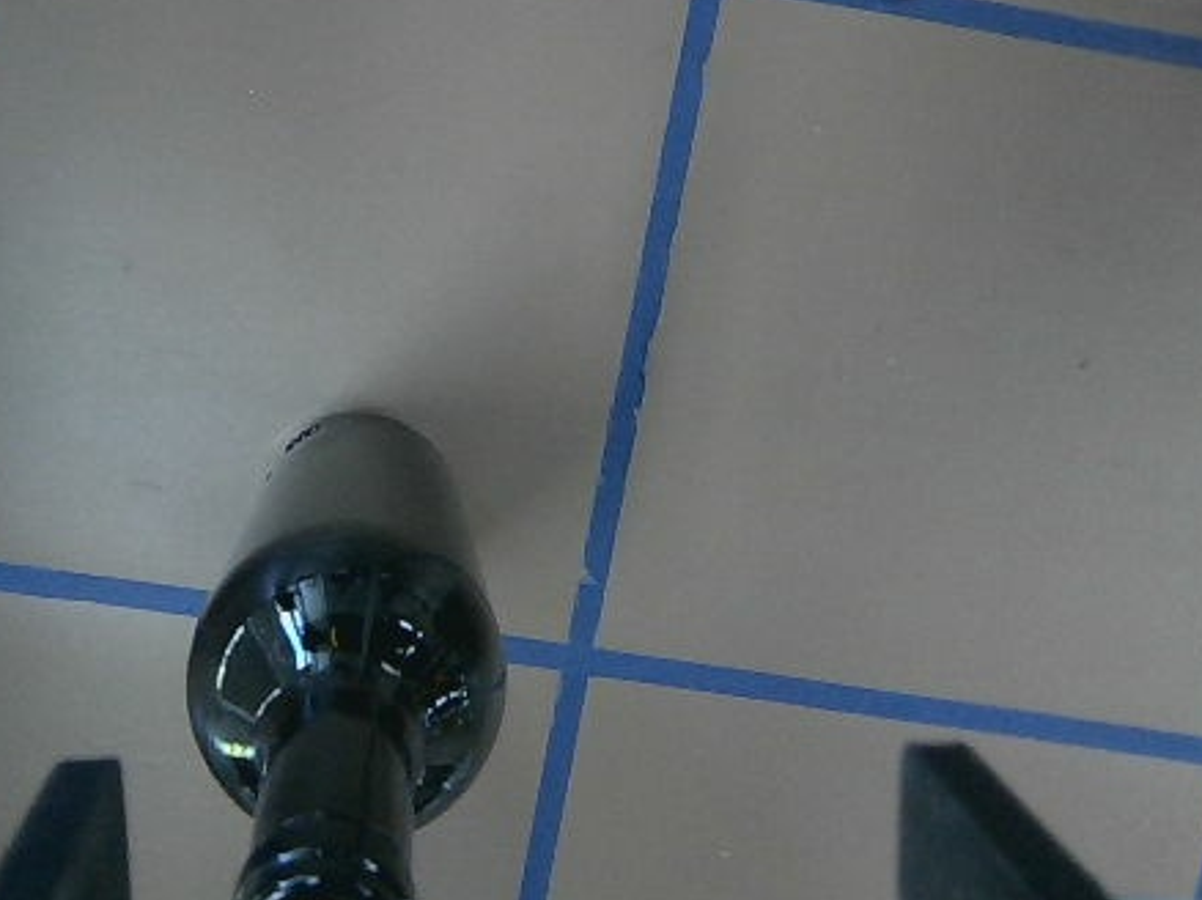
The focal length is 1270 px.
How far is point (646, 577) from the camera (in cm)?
44.2
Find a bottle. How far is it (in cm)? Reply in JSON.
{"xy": [344, 654], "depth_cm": 26.4}
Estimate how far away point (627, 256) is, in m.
0.43
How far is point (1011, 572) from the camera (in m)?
0.44
